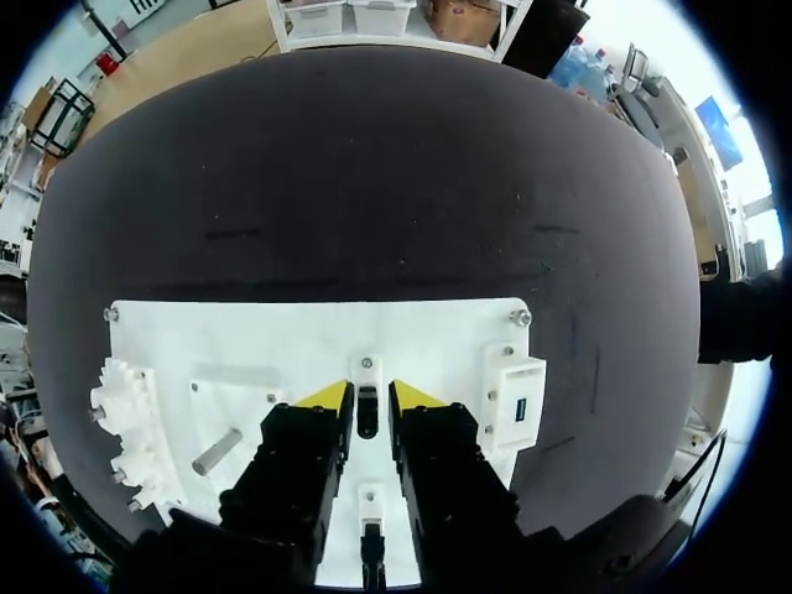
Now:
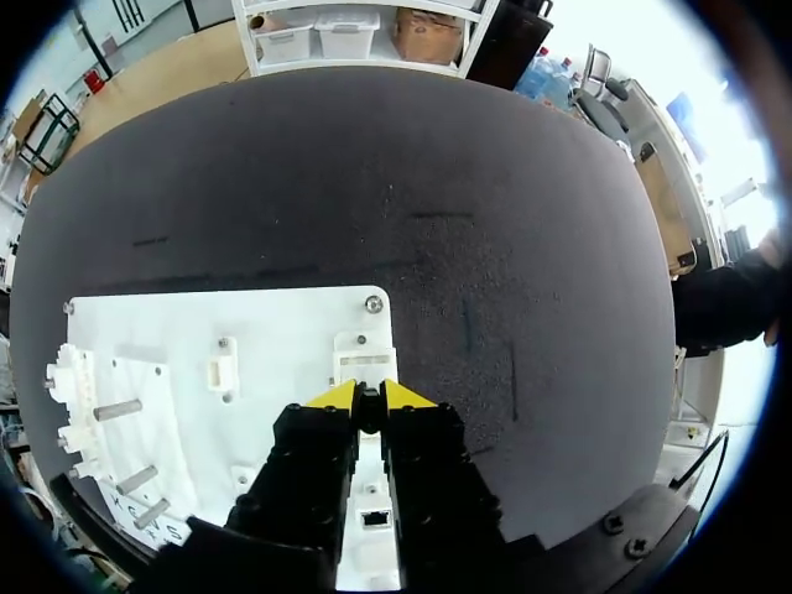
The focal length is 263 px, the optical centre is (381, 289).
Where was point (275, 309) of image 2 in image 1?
[421, 323]
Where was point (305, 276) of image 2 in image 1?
[446, 285]
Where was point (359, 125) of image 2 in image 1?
[475, 121]
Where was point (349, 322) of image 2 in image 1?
[496, 335]
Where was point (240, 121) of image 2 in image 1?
[335, 95]
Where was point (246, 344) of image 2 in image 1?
[387, 362]
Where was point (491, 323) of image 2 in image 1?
[588, 331]
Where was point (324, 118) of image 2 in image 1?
[438, 106]
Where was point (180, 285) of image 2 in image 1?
[280, 289]
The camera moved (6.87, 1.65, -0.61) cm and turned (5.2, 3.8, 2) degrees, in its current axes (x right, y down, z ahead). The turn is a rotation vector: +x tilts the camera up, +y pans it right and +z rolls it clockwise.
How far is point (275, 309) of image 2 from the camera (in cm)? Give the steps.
Same point in image 1: (421, 323)
Lens distortion: small
Without the rotation = (421, 323) rotated by (-5.2, -3.8, -2) degrees = (405, 346)
Disparity in x = 405 - 275 = 130 px
Pixels from centre = 405 - 381 = 24 px
Depth = (focal length * move right - pixels from centre * move ahead) / disparity = (263 * 6.87 - 24 * (-0.61)) / 130 = (1806.81 - (-14.64)) / 130 = 1821.45 / 130 = 14.0 cm
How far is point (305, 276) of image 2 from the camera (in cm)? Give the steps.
Same point in image 1: (446, 285)
Lens distortion: small
Without the rotation = (446, 285) rotated by (-5.2, -3.8, -2) degrees = (428, 307)
Disparity in x = 428 - 305 = 123 px
Pixels from centre = 428 - 381 = 47 px
Depth = (focal length * move right - pixels from centre * move ahead) / disparity = (263 * 6.87 - 47 * (-0.61)) / 123 = (1806.81 - (-28.67)) / 123 = 1835.48 / 123 = 14.9 cm
